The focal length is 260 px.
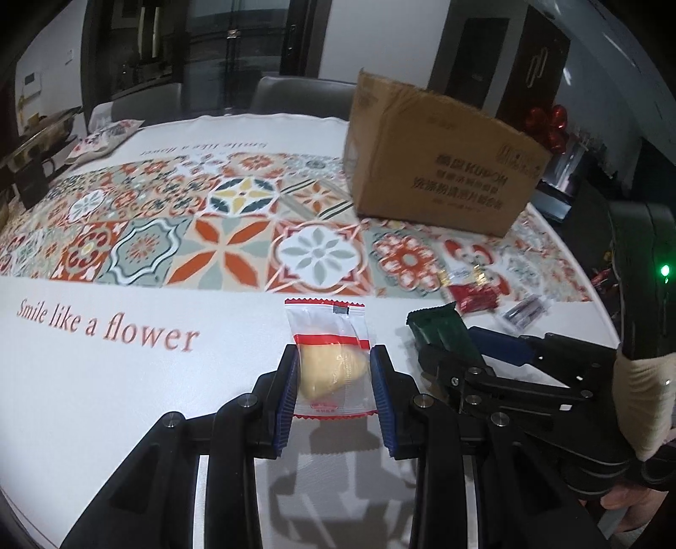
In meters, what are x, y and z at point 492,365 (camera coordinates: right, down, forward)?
(0.137, 0.068, 0.189)

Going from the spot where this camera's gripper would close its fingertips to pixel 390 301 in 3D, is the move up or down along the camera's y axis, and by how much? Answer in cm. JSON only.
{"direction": "up", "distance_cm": 2.3}

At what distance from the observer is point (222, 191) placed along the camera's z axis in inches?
11.36

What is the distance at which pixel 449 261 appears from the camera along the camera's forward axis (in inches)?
10.47

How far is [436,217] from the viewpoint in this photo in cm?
29.1

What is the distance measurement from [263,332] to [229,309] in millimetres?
34

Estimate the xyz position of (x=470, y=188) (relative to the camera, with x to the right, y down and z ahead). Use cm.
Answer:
(15.6, -11.5, 25.5)

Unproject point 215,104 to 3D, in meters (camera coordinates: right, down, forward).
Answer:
(-0.719, -1.101, 1.149)

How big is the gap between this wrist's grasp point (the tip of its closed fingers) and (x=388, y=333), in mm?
77

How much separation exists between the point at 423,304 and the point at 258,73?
1.557m

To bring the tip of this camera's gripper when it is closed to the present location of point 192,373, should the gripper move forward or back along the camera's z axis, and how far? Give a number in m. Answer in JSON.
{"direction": "forward", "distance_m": 0.019}

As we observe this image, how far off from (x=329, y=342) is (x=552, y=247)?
49.7 centimetres

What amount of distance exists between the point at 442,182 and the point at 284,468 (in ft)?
0.965

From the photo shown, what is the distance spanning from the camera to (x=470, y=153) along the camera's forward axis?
219mm

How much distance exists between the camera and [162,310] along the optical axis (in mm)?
174

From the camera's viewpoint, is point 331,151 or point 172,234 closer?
point 172,234

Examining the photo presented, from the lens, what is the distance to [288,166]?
0.354 meters

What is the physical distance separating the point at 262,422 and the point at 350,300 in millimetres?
148

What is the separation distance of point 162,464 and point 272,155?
1.396 ft

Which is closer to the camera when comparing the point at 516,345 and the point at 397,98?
the point at 516,345

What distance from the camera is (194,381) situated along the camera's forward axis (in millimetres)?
147

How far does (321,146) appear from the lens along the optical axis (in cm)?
42.8

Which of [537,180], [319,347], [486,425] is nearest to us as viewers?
[486,425]

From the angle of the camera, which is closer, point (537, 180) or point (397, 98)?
point (397, 98)

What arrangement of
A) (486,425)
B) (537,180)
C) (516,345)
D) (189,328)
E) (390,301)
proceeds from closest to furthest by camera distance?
(486,425) < (516,345) < (189,328) < (390,301) < (537,180)

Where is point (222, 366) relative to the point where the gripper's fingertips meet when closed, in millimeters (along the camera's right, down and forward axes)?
(-76, 19, 27)

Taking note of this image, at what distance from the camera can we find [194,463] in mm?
61
